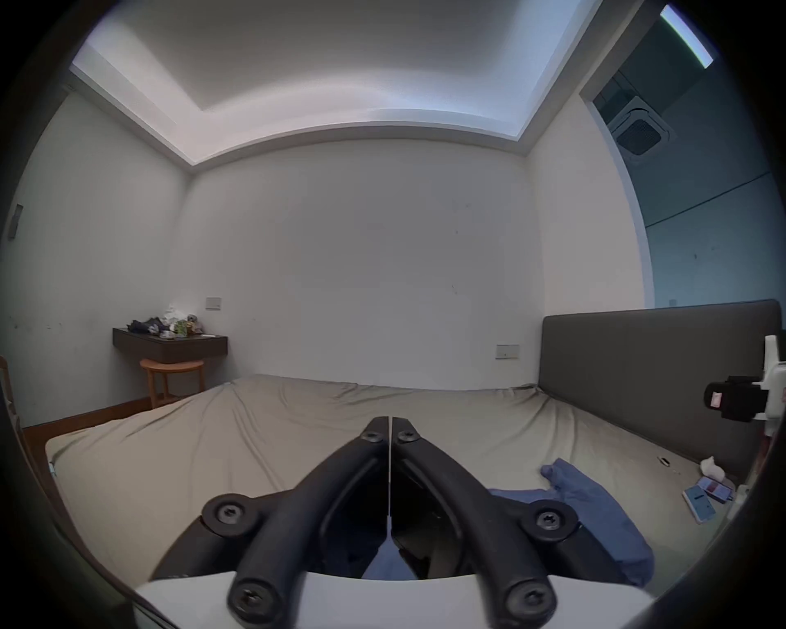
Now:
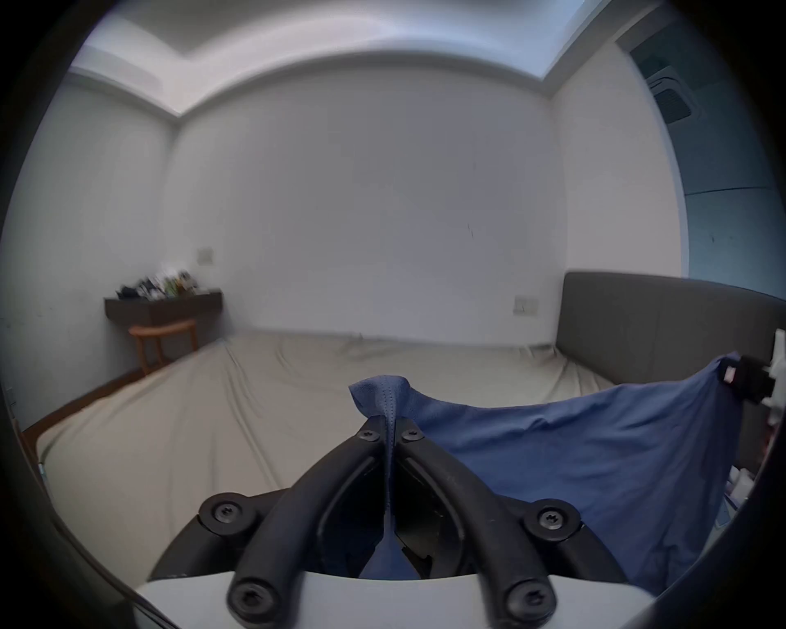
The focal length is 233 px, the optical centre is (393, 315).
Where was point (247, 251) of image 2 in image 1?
[252, 301]
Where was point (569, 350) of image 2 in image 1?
[550, 388]
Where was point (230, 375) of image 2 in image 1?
[239, 412]
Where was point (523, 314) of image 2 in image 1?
[505, 359]
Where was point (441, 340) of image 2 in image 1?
[430, 386]
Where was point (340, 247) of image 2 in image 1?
[338, 303]
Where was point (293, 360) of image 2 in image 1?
[295, 403]
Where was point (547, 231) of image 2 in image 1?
[524, 281]
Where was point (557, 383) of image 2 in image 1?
[534, 417]
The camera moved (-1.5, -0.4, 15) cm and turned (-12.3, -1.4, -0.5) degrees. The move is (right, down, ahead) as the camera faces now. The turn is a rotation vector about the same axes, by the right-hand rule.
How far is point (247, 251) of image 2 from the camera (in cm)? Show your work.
Same point in image 1: (252, 301)
Lens distortion: too large to triangulate
Depth ≈ 129.9 cm
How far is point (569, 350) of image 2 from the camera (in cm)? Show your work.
Same point in image 1: (550, 388)
Lens distortion: too large to triangulate
Depth ≈ 110.0 cm
